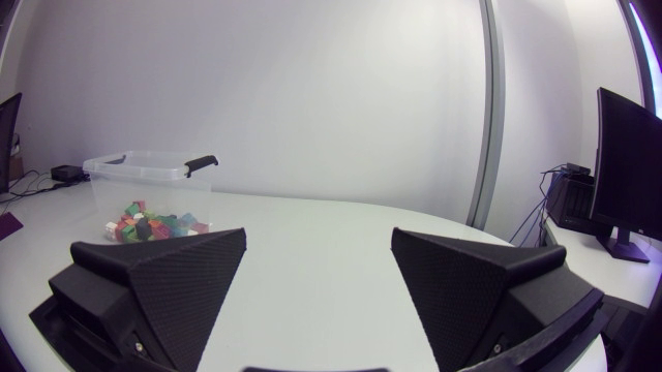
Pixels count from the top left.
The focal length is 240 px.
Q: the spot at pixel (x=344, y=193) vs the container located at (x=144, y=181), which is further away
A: the spot at pixel (x=344, y=193)
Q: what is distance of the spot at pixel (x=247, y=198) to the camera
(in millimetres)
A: 751 mm
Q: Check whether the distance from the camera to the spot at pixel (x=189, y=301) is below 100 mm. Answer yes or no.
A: yes
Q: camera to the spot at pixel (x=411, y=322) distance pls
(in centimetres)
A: 27.0 cm
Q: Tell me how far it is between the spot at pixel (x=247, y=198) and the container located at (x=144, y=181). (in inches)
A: 17.8 in
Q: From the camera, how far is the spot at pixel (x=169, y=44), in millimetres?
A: 665 mm
